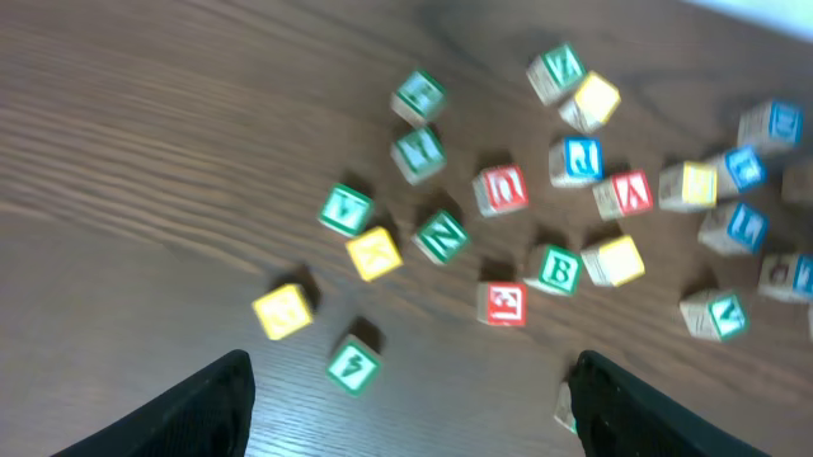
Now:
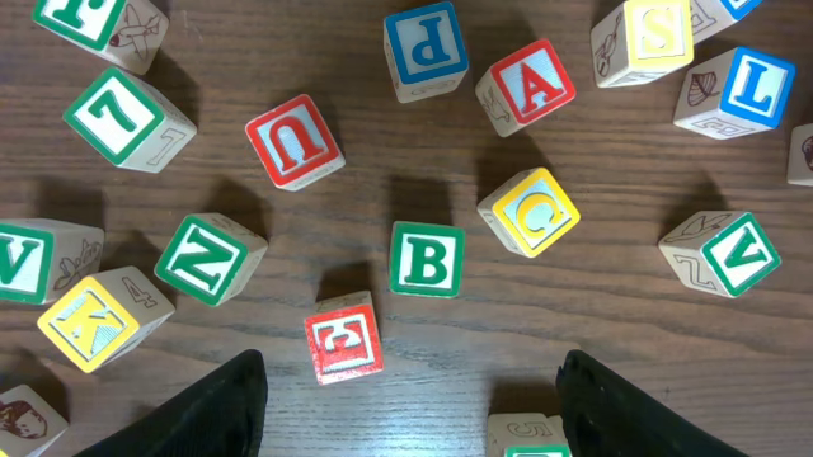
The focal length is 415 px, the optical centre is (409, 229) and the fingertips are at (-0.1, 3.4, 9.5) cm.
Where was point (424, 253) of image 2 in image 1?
[560, 265]
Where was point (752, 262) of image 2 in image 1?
[734, 321]
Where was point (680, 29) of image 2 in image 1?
[711, 190]
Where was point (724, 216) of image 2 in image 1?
[720, 291]
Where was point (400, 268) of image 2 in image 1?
[545, 270]
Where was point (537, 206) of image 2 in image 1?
[623, 258]
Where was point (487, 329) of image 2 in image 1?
[572, 327]
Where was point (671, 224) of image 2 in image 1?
[687, 294]
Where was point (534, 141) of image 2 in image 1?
[620, 227]
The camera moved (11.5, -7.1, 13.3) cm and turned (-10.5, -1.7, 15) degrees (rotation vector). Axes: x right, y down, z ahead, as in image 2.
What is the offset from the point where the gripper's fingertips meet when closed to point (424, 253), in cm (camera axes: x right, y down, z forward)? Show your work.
In image 1: (560, 265)
Lens distortion: small
Without the rotation = (560, 265) rotated by (10.5, 1.7, -15) degrees = (570, 147)
Disparity in x = 570 - 424 = 146 px
Pixels from centre = 570 - 409 = 161 px
Depth = (focal length * move right - pixels from centre * move ahead) / disparity = (415 * 11.5 - 161 * 13.3) / 146 = (4772.5 - 2141.3) / 146 = 2631.2 / 146 = 18.0 cm
Right of the camera = (x - centre x) * depth / focal length = (424 - 409) * 18.0 / 415 = 0.7 cm
Down from the camera = (y - centre y) * depth / focal length = (253 - 229) * 18.0 / 415 = 1.0 cm
From the fingertips = (right, down, depth) - fingertips = (0.7, 1.0, 18.0) - (-0.1, 3.4, 9.5) = (0.8, -2.4, 8.5) cm
Is that point where the fingertips would close? no
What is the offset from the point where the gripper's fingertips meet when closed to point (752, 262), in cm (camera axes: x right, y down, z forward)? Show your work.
In image 1: (734, 321)
Lens distortion: small
Without the rotation = (734, 321) rotated by (10.5, 1.7, -15) degrees = (756, 156)
Disparity in y = 156 - 262 = -106 px
Pixels from centre = 156 - 229 = -73 px
Depth = (focal length * move down - pixels from centre * move ahead) / disparity = (415 * (-7.1) - (-73) * 13.3) / (-106) = (-2946.5 - (-970.9)) / (-106) = -1975.6 / (-106) = 18.6 cm
Right of the camera ≈ 15.6 cm
Down from the camera ≈ 1.5 cm
From the fingertips = (right, down, depth) - fingertips = (15.6, 1.5, 18.6) - (-0.1, 3.4, 9.5) = (15.7, -1.9, 9.1) cm
Is that point where the fingertips would close? no
